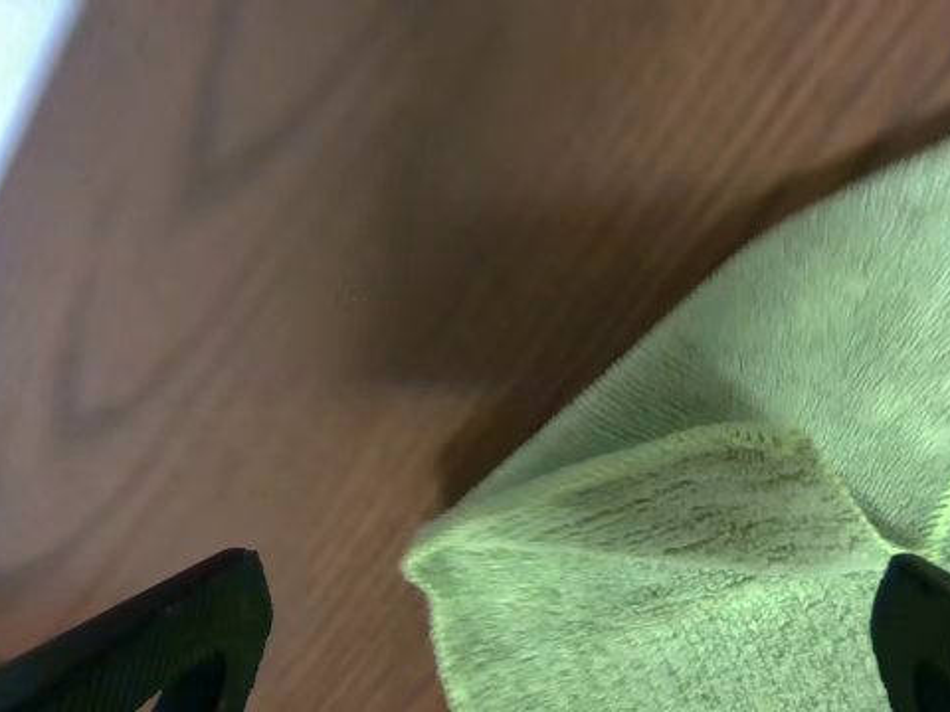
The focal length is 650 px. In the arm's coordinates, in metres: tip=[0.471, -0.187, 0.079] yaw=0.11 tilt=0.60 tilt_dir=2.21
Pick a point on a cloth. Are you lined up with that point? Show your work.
Cloth: at (905, 392)
Spot straight below the gripper: (632, 522)
Offset right in the image ~ 0.057 m
Offset up in the image ~ 0.029 m
Image right, in the arm's axes = (cos(yaw), sin(yaw)) = (cos(0.11), sin(0.11)) = (0.994, 0.110)
Image up, in the arm's axes = (-sin(yaw), cos(yaw)) = (-0.110, 0.994)
Move = offset right * image right + offset up * image up = 0.057 * (0.994, 0.110) + 0.029 * (-0.110, 0.994) = (0.053, 0.035) m
New position = tip + move = (0.471, -0.187) + (0.053, 0.035) = (0.524, -0.152) m
Distance to move = sqrt(0.053**2 + 0.035**2) = 0.064 m
Lined up (within 0.02 m)? 0.064 >= 0.02, so no
